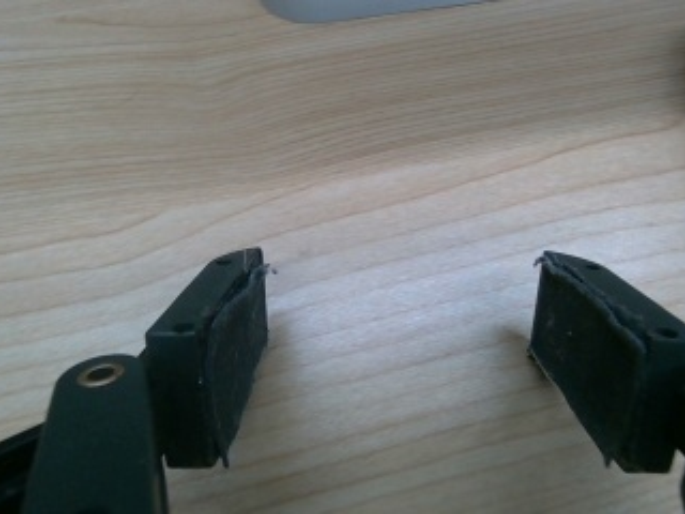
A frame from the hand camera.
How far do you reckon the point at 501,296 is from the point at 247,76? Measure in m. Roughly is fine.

0.11 metres

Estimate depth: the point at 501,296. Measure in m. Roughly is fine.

0.11 metres

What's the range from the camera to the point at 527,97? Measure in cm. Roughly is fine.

14 centimetres

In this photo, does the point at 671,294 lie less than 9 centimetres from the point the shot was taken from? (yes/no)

no

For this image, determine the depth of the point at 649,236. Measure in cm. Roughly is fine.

12 centimetres

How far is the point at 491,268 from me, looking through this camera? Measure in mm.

115 millimetres

